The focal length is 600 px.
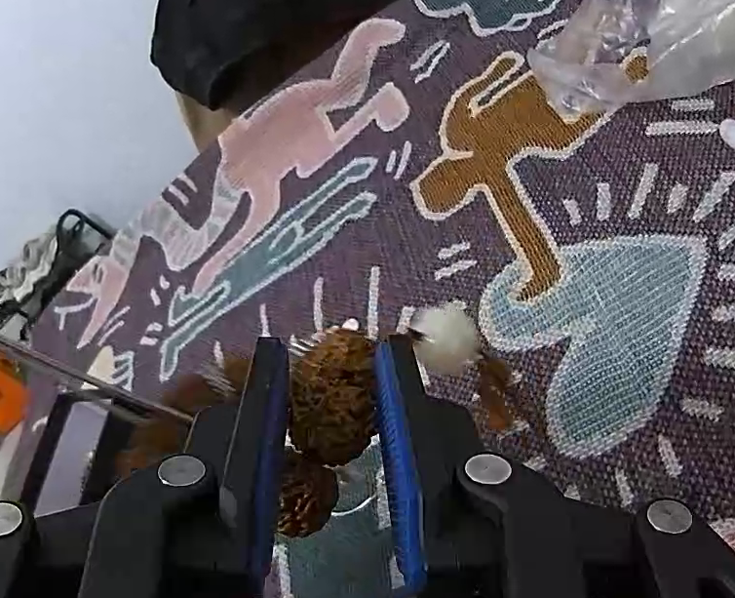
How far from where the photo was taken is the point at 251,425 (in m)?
0.093

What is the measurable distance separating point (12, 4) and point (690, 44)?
181.7 centimetres

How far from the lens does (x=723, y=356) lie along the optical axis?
20.5 centimetres

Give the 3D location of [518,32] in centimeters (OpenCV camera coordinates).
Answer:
(11.0, -18.5, 38.7)

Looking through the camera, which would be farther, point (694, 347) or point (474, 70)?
point (474, 70)

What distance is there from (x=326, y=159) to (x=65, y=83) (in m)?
1.538

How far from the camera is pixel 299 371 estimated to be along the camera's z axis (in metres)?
0.128

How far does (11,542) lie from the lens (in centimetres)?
6.4

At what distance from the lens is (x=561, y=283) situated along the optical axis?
0.273 meters

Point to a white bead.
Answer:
[449,334]

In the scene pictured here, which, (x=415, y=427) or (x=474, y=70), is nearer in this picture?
(x=415, y=427)

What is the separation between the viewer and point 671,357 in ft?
0.724

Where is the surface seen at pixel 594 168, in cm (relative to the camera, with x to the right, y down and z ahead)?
(11.9, -6.4, 29.2)

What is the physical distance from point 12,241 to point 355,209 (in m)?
2.024

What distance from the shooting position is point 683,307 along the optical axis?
226mm

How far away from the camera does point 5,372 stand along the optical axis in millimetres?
2255

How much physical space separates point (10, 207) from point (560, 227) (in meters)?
2.084
